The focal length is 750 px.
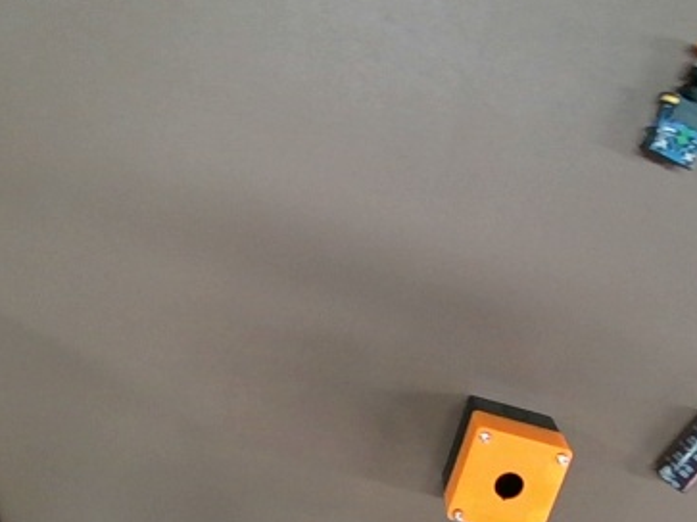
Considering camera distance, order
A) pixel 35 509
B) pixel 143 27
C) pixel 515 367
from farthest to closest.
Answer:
pixel 35 509 > pixel 515 367 > pixel 143 27

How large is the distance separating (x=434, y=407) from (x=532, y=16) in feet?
0.973

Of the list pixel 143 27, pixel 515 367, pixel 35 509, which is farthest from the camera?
pixel 35 509

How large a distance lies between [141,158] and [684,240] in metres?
0.405

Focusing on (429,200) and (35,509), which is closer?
(429,200)

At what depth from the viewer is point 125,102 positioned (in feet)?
1.795

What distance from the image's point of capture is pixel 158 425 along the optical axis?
1.958 feet

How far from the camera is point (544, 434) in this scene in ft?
1.763

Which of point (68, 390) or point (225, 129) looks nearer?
point (225, 129)

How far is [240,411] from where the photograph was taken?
1.939 ft

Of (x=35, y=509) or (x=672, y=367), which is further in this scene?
(x=35, y=509)

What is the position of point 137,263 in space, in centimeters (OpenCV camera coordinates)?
(-16.0, 0.3, 57.1)

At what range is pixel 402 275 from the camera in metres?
0.563

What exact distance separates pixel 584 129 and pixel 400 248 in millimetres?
157

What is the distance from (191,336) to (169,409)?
0.214 feet

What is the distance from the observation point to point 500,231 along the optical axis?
552 mm

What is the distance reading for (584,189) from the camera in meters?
0.543

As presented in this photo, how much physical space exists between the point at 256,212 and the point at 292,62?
10.9cm

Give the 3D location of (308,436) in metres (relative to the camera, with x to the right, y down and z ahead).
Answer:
(-0.033, 0.142, 0.593)

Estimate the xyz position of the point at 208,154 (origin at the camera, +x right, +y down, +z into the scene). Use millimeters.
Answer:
(-102, -76, 552)

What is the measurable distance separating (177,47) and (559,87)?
0.884 ft

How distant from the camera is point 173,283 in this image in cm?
57.3

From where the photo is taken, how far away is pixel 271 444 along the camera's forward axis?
1.955ft
